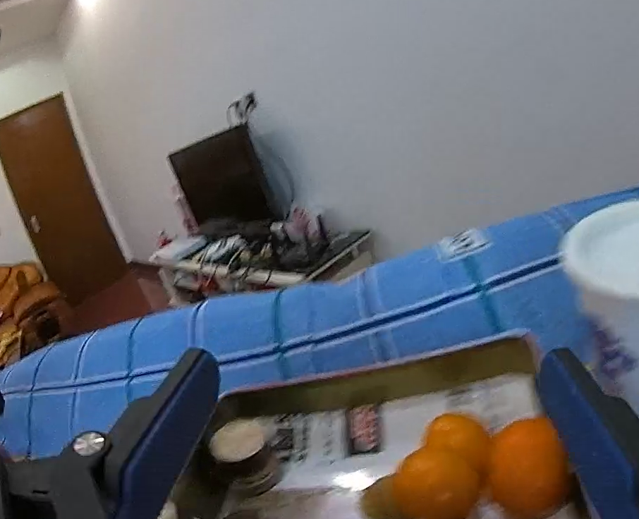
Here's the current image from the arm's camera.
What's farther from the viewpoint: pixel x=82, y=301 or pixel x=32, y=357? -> pixel x=82, y=301
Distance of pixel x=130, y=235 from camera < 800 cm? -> Yes
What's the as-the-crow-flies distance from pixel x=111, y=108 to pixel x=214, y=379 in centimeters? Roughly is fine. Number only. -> 360
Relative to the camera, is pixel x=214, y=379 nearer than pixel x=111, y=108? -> Yes
